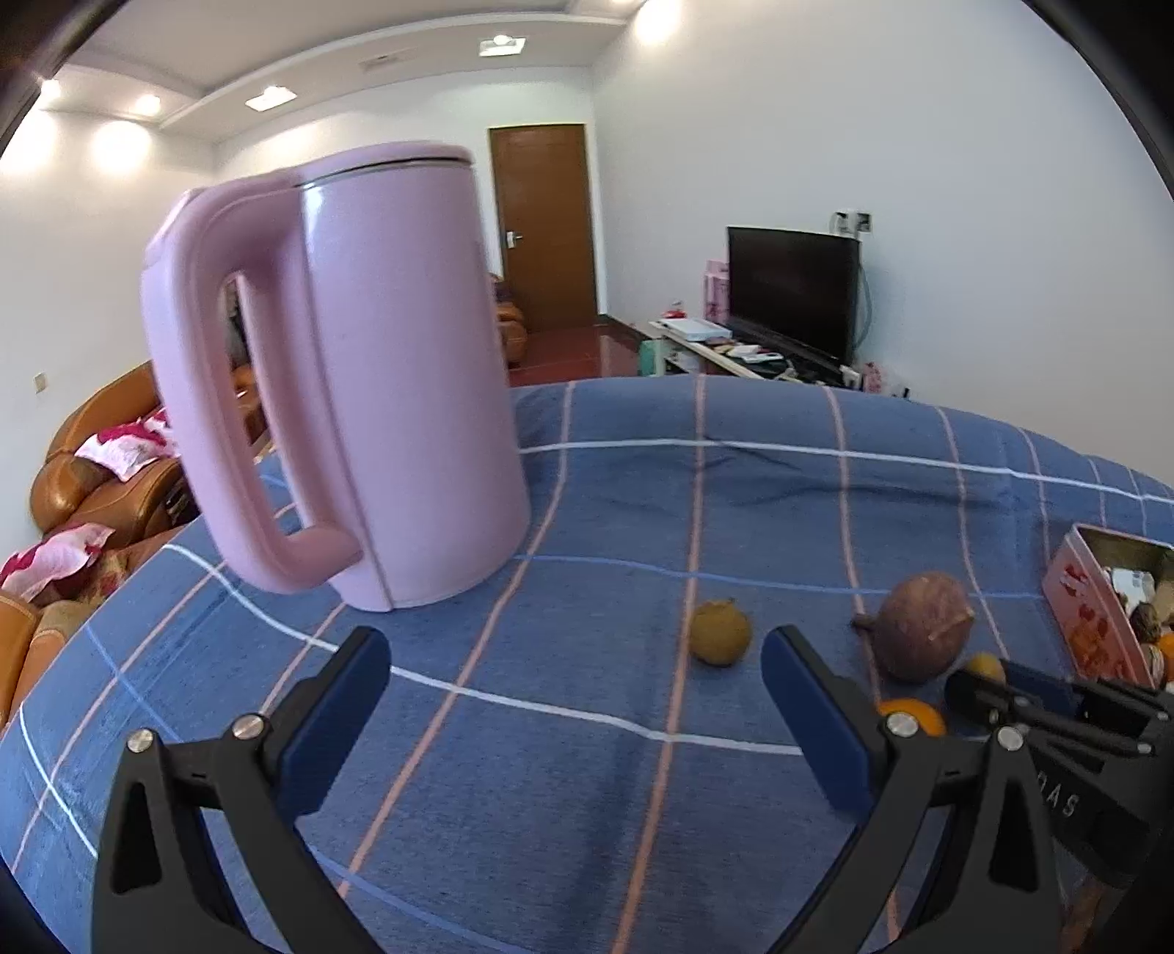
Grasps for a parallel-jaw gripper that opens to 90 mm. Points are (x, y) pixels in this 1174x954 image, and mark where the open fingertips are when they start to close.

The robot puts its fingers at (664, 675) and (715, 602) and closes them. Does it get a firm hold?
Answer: Yes

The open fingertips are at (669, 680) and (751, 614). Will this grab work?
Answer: Yes

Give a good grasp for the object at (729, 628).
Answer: [[660, 603], [773, 691]]

